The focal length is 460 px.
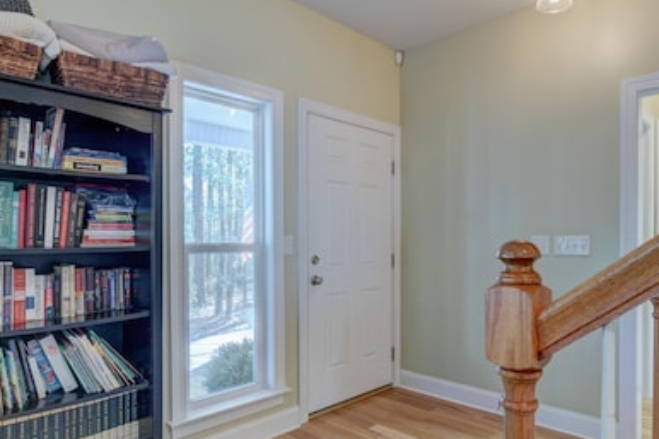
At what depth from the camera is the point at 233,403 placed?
8.34 ft

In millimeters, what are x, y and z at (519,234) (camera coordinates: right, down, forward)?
(1216, 103, 2837)

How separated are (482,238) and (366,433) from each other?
1.46 meters

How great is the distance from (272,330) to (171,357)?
62 cm

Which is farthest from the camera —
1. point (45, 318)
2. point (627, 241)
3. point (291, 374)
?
point (291, 374)

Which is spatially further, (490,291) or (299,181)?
(299,181)

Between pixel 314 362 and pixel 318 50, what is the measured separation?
2.01 meters

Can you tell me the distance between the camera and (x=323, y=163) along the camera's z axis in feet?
9.99

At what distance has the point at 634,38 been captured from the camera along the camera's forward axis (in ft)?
8.02

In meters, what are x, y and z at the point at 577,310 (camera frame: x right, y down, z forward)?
(0.37, 0.14, 0.65)

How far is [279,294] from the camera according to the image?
109 inches

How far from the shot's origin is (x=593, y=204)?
8.37ft

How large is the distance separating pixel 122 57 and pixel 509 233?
2.32 m

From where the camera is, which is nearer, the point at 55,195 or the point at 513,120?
the point at 55,195

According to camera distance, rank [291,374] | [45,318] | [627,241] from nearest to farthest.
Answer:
[45,318], [627,241], [291,374]

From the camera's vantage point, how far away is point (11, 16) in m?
1.62

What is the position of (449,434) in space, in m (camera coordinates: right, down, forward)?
(0.71, 1.27, 2.60)

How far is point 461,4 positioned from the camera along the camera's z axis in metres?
2.84

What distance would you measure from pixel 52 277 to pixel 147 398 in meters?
0.62

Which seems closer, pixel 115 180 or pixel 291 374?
pixel 115 180

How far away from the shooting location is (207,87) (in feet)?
8.23

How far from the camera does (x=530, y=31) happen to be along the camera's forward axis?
2853 millimetres

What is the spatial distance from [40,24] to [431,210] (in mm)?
2480
